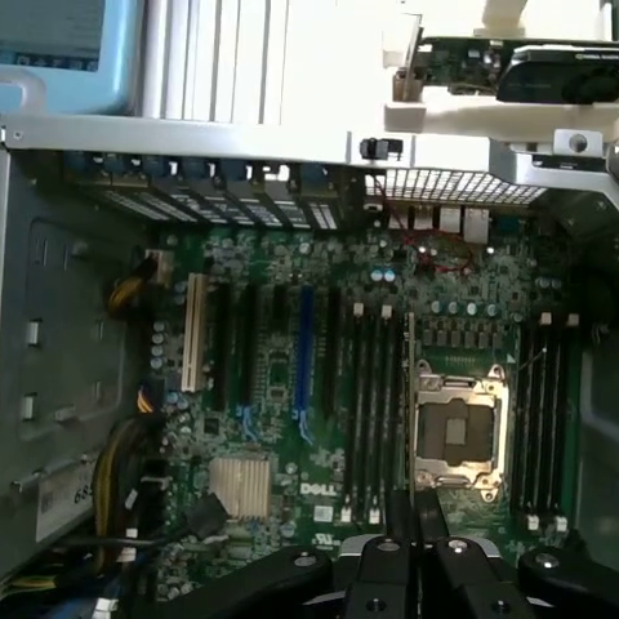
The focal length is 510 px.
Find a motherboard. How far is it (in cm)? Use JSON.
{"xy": [339, 368], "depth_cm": 38.1}
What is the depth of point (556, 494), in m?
0.376
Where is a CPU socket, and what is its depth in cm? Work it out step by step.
Position in the image: (462, 412)
Edge pixels: (456, 487), (464, 376)
Span in pixels = √((464 - 456)² + (487 - 376)²) = 111 px
True span ≈ 8.3 cm
Distance from the camera = focal length × true span / span in pixels = 510 × 8.3 / 111 = 38.1 cm
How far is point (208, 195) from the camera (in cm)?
29.6
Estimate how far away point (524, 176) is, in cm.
24.8
